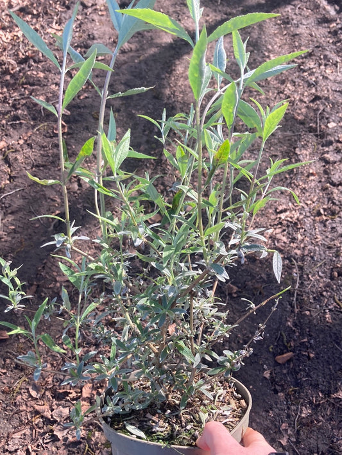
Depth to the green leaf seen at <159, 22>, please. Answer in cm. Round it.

56

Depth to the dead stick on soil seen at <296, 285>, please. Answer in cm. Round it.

110

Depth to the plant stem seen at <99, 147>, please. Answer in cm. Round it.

66

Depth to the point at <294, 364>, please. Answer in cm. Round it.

104

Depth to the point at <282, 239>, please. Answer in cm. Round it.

115

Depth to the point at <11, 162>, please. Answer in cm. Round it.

124

